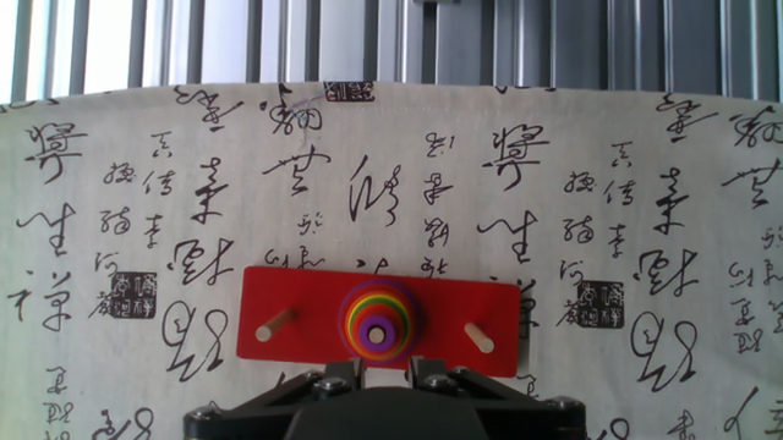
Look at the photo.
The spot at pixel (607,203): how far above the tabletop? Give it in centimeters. ~0.0 cm
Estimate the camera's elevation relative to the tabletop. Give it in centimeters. ~36.6 cm
